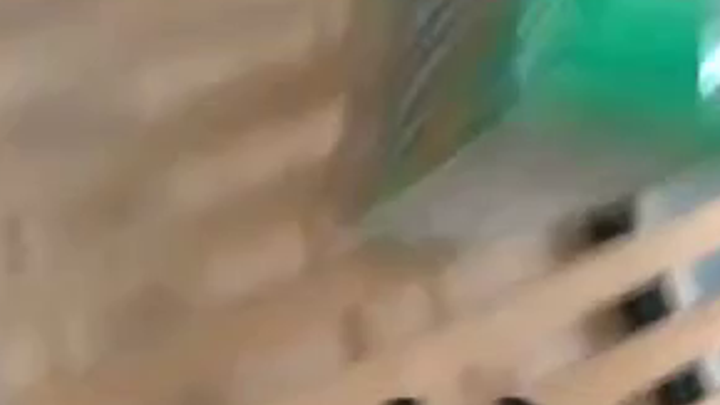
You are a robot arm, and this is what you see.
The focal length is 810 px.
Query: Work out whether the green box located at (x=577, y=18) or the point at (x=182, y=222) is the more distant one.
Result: point at (x=182, y=222)
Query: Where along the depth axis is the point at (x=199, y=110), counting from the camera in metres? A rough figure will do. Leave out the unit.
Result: 0.22
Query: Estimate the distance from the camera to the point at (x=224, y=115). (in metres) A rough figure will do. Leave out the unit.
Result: 0.22
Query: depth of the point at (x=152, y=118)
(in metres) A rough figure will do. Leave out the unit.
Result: 0.22
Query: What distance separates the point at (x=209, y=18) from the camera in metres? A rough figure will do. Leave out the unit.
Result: 0.23
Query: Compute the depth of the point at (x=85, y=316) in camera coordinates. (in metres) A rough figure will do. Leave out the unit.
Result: 0.21
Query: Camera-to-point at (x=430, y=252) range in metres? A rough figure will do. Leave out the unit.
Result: 0.23
